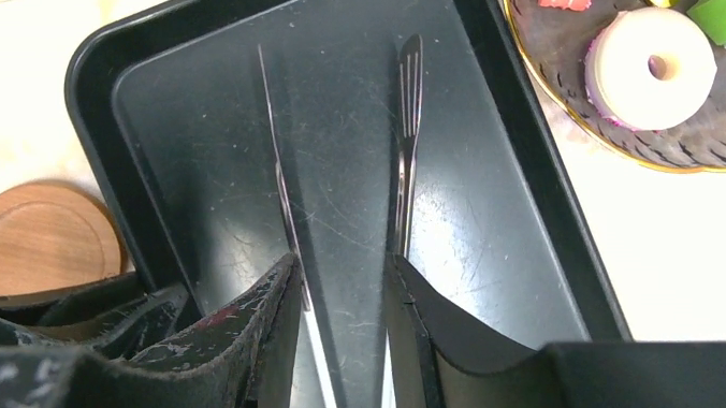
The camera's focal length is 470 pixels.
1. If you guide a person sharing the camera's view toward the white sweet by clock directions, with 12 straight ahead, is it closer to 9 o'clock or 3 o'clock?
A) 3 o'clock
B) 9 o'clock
A)
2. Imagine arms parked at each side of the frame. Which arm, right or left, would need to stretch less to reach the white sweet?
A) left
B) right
B)
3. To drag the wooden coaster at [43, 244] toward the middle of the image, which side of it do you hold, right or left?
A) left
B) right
B)
